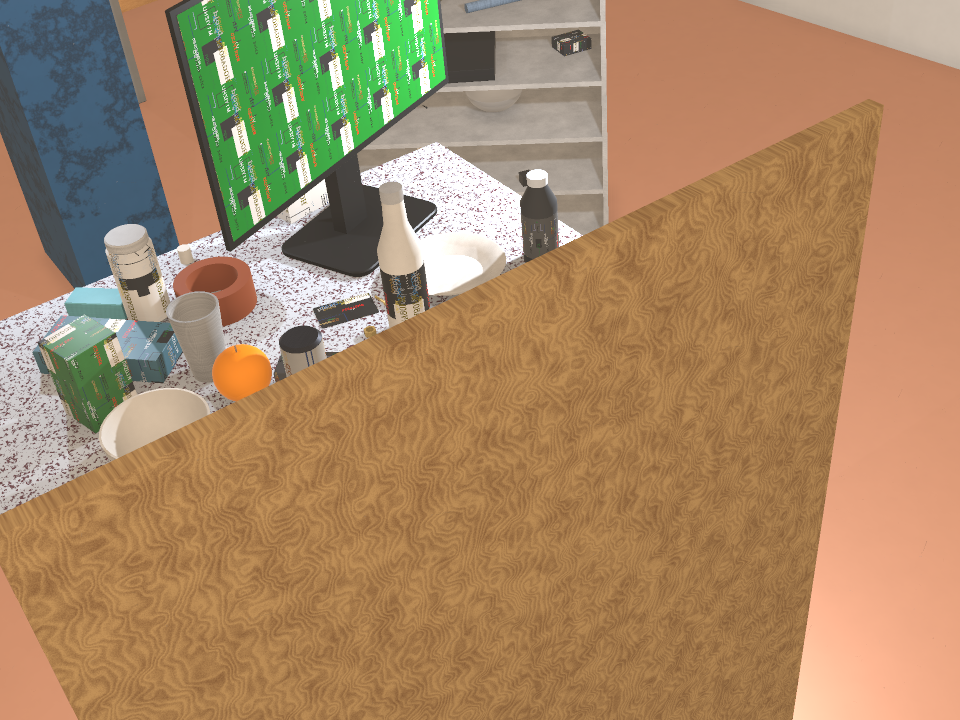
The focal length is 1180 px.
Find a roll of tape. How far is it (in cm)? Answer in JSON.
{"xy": [219, 280], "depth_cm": 175.3}
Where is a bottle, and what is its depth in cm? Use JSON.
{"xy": [400, 259], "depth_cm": 153.9}
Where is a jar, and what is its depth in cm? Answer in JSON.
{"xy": [137, 273], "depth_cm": 164.4}
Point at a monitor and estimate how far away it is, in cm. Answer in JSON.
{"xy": [305, 110], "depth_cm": 165.3}
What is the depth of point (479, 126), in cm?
320.8
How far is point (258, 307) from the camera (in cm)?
172.2
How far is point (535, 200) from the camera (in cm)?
167.8
